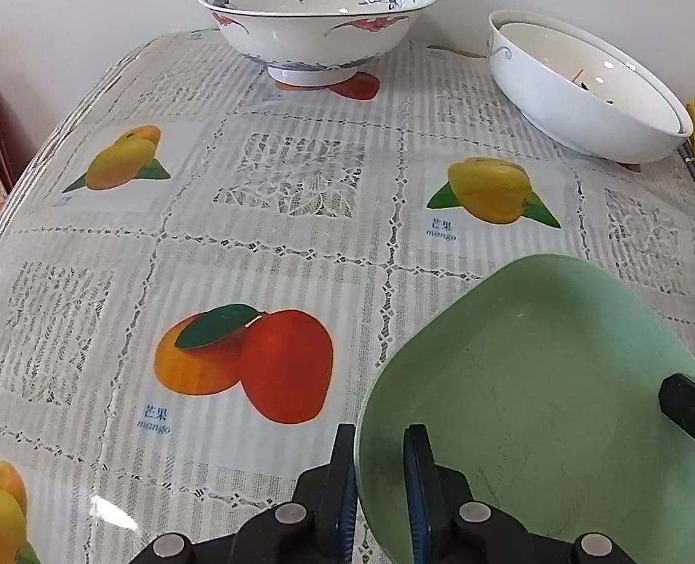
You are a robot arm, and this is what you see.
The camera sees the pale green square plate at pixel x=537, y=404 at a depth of 5.4 in.
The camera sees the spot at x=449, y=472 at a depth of 3.4 in.
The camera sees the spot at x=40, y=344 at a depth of 6.6 in.
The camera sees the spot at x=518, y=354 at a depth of 5.6 in.
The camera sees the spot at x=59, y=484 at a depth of 5.2 in.
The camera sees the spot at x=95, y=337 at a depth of 6.8 in.
